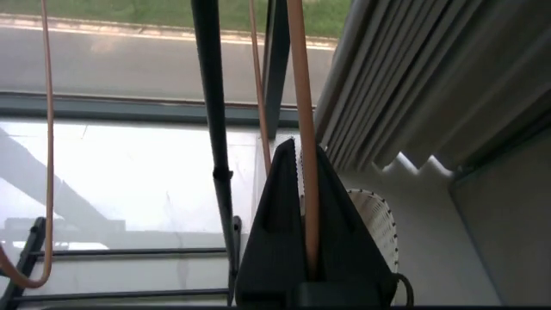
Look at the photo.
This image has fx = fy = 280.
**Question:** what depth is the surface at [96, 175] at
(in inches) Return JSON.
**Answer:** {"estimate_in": 44}

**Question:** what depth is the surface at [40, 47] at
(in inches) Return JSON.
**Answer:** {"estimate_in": 41}

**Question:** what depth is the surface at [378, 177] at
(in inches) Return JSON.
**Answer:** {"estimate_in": 52}

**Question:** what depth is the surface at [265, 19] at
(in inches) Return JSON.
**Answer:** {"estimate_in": 38}

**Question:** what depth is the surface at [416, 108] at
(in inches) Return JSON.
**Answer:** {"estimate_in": 39}

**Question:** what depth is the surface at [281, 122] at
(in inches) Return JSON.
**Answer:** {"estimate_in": 52}

